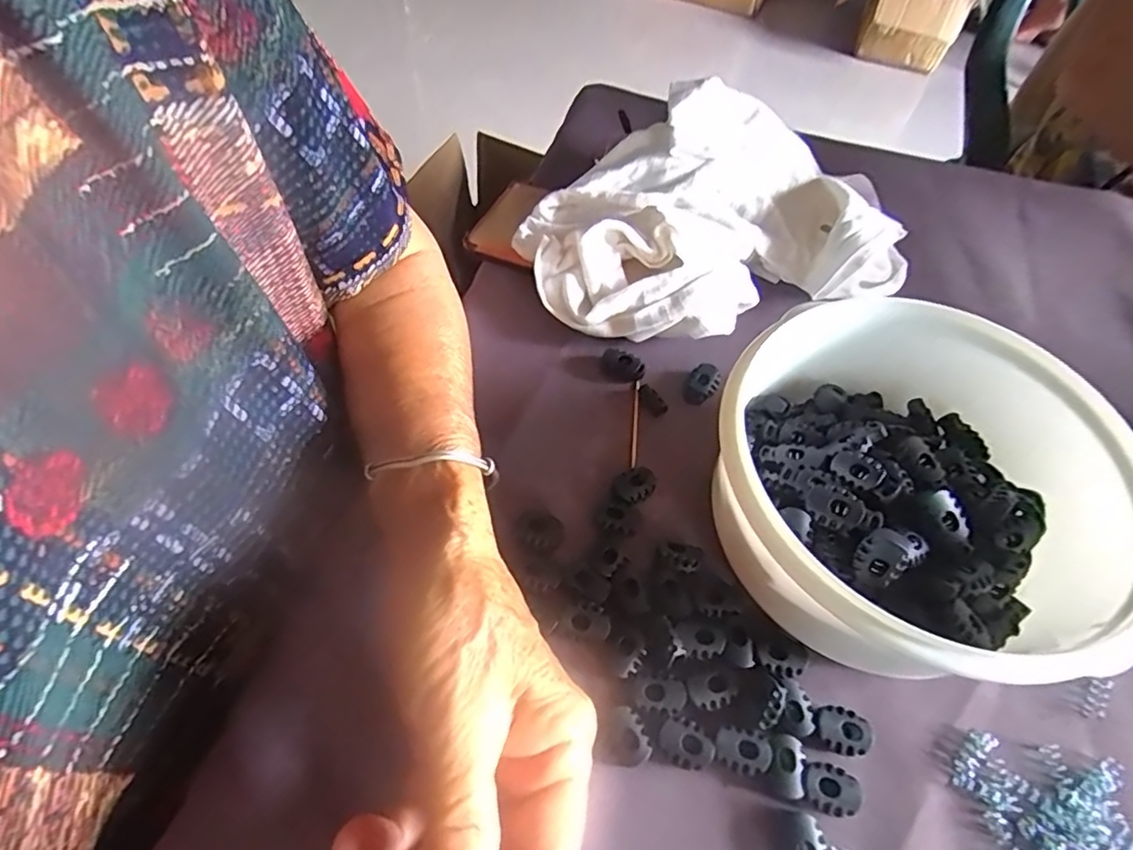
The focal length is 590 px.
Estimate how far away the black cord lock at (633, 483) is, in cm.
29.3
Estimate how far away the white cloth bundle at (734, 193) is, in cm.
37.1
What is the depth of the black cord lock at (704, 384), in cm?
32.8
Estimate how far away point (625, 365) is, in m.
0.33
